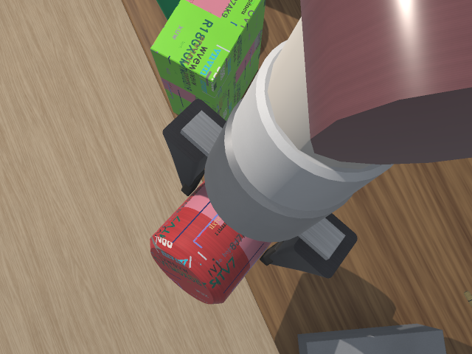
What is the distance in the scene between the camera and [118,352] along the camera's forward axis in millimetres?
1341

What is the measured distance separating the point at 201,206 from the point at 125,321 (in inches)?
41.98

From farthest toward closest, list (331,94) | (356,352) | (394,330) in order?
(394,330), (356,352), (331,94)

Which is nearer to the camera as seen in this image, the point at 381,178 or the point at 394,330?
the point at 394,330

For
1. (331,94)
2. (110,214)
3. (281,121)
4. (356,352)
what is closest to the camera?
(331,94)

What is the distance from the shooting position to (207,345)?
52.94 inches

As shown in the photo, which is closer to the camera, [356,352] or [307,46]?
[307,46]

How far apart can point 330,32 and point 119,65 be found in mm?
1425

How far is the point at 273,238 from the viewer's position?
299 millimetres

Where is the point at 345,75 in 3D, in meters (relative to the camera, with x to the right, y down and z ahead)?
(0.029, -0.027, 0.138)

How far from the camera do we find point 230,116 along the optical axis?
272 millimetres

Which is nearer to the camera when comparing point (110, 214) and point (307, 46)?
point (307, 46)

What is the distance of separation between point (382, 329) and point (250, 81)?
1.021ft

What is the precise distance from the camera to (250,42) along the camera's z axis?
49.5cm

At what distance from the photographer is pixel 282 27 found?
0.629 metres

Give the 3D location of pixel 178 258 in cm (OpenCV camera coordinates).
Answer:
(-4.0, 5.8, 36.6)

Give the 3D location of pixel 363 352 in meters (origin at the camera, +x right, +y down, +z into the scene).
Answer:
(0.121, 0.165, 0.488)

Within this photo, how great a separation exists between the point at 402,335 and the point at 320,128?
0.402m

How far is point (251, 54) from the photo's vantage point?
0.532m

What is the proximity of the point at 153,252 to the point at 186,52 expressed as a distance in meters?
0.170

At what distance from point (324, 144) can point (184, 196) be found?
4.161 ft

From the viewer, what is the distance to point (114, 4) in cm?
152.9

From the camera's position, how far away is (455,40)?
0.121 meters
